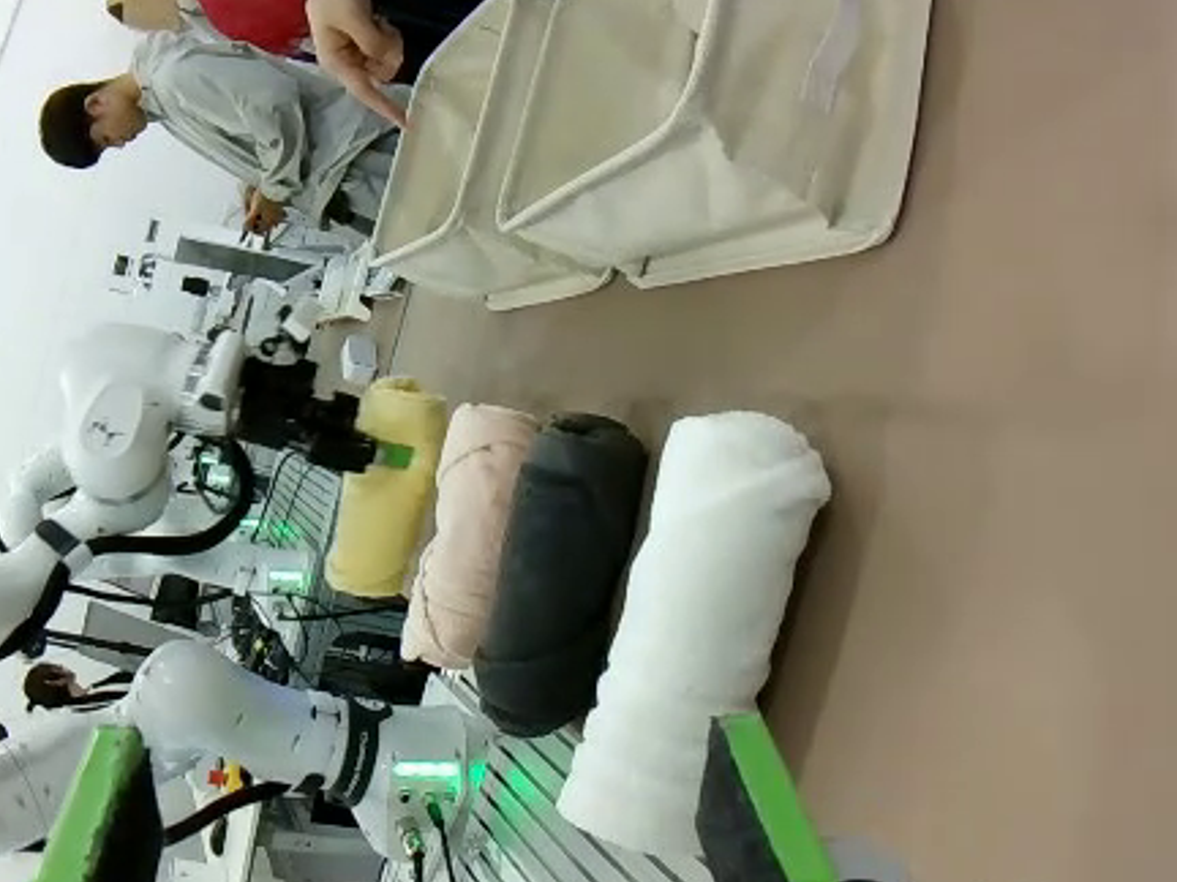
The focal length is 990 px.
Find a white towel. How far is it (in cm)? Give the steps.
Location: (693, 602)
Edge pixels: (634, 850), (763, 414)
Span in the image = sqrt((763 - 634)^2 + (850 - 414)^2) = 455 px
Real span: about 21.1 cm
Depth = focal length * real span / span in the image = 990 * 21.1 / 455 = 45.9 cm
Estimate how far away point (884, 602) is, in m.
0.413
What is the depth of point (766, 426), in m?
0.444
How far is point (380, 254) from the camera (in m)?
0.912
